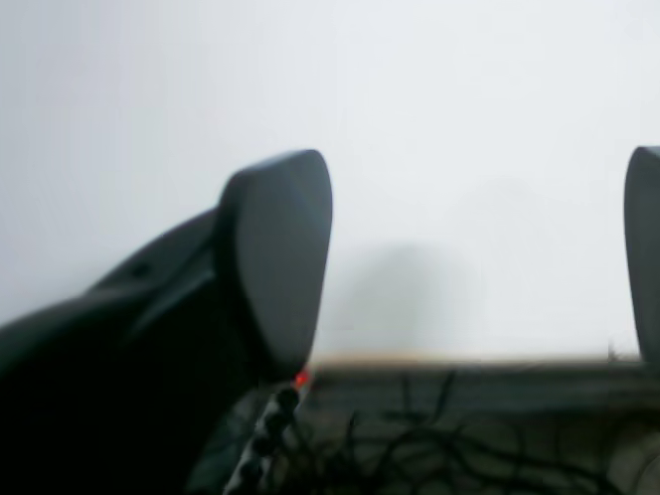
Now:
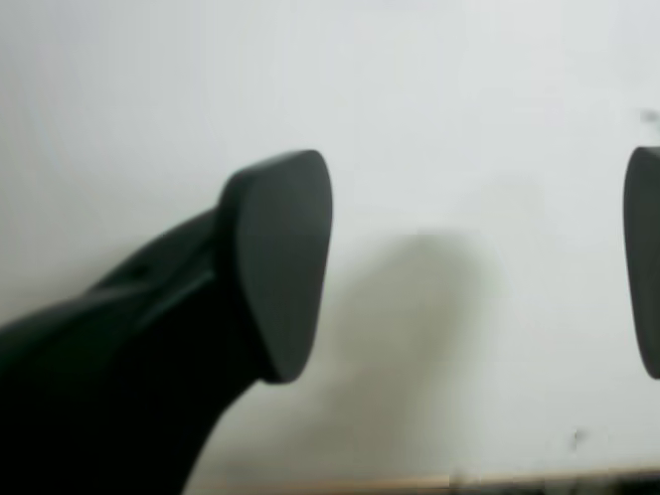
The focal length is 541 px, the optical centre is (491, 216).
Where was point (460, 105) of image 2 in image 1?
[603, 26]
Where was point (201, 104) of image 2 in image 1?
[361, 25]
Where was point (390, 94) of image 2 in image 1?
[535, 16]
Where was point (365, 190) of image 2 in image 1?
[511, 103]
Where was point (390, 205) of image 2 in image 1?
[534, 117]
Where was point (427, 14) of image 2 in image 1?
out of view
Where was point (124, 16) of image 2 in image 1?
out of view
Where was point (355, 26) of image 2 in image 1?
out of view
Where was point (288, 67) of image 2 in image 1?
out of view
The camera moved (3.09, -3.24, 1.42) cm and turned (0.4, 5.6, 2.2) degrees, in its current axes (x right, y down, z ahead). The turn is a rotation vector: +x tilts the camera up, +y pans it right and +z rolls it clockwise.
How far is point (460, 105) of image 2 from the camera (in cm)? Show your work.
Match in image 1: (603, 26)
Lens distortion: small
Corrected for the turn = (603, 26) rotated by (-0.4, -5.6, -2.2) degrees = (541, 30)
Parallax in x = 541 - 460 = 81 px
Pixels from centre = 541 - 491 = 50 px
Depth = (focal length * move right - pixels from centre * move ahead) / parallax = (541 * 3.09 - 50 * 1.42) / 81 = (1671.69 - 71) / 81 = 1600.69 / 81 = 19.8 cm
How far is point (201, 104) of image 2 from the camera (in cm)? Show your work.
Match in image 1: (361, 25)
Lens distortion: small
Corrected for the turn = (361, 25) rotated by (-0.4, -5.6, -2.2) degrees = (296, 30)
Parallax in x = 296 - 201 = 95 px
Pixels from centre = 296 - 491 = -195 px
Depth = (focal length * move right - pixels from centre * move ahead) / parallax = (541 * 3.09 - (-195) * 1.42) / 95 = (1671.69 - (-276.9)) / 95 = 1948.59 / 95 = 20.5 cm
